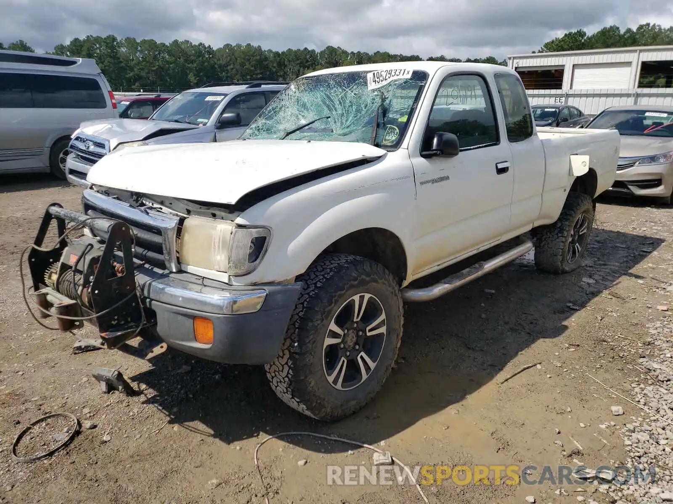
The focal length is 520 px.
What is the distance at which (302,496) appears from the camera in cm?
248

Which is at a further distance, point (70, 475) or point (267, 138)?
point (267, 138)

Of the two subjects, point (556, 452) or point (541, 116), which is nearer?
point (556, 452)

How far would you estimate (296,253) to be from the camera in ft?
8.52

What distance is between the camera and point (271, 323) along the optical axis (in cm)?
251

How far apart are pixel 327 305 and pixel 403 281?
910mm

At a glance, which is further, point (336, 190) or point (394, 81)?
point (394, 81)

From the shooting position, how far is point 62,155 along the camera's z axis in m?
10.5

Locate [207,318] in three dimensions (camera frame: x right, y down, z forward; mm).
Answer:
(-610, 315, 2439)

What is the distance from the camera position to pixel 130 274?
8.52ft

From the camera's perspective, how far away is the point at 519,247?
4574 millimetres

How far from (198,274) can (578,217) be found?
4214 mm

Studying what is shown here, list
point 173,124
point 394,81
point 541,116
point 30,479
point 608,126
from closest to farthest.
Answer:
point 30,479
point 394,81
point 173,124
point 608,126
point 541,116

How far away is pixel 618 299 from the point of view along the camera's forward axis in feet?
16.0

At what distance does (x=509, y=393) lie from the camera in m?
3.33

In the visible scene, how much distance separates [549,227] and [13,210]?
7874 mm

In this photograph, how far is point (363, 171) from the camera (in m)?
3.01

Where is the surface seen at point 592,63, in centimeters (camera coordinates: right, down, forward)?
(1414, -1043, 2850)

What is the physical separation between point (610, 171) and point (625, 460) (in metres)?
3.92

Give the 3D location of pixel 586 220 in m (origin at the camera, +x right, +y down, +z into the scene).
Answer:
(2.71, -0.34, 5.58)

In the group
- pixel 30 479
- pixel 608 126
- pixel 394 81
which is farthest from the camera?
pixel 608 126

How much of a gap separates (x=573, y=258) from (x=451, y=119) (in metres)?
2.77

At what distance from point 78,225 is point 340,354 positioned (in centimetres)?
165
